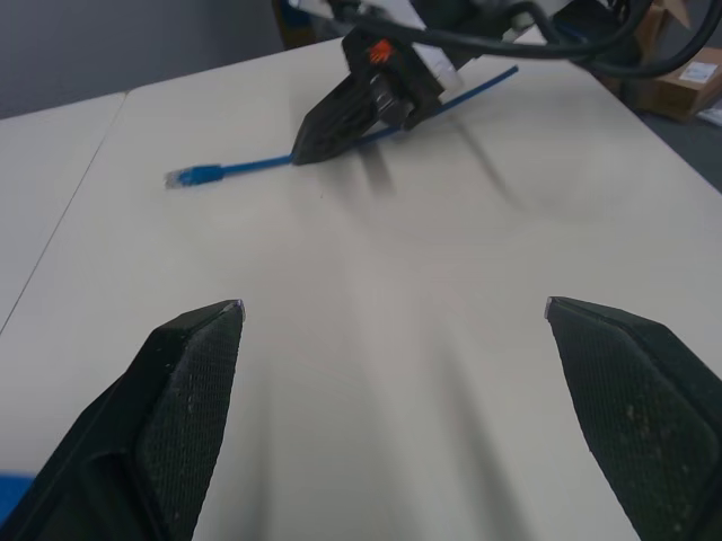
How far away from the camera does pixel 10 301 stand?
0.320 m

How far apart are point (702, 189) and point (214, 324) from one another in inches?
11.66

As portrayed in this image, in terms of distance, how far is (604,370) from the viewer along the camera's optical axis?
8.0 cm

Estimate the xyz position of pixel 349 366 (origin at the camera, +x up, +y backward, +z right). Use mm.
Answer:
(-47, -223, -6)

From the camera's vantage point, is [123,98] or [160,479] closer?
[160,479]

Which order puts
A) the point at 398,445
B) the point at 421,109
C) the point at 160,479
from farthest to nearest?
1. the point at 421,109
2. the point at 398,445
3. the point at 160,479

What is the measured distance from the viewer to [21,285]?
0.329m

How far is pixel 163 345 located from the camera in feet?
0.242

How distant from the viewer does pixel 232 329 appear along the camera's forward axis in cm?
9.6

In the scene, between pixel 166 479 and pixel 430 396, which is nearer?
pixel 166 479

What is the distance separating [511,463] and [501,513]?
20 millimetres

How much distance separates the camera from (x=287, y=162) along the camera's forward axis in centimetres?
34.6

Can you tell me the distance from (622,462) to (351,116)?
260 millimetres

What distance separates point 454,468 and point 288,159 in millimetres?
253

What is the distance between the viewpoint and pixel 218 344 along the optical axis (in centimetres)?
8.6

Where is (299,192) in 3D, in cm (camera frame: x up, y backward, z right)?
(5.8, -32.1, -4.4)

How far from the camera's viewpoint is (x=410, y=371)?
0.707ft

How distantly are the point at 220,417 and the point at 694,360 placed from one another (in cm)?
8.2

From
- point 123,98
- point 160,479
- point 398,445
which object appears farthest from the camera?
point 123,98

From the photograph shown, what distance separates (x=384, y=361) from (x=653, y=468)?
0.158 m

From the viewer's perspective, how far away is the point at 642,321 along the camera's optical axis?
0.254ft

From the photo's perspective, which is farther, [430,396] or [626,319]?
[430,396]

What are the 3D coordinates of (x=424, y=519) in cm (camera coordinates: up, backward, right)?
(-9.7, -17.3, 2.5)
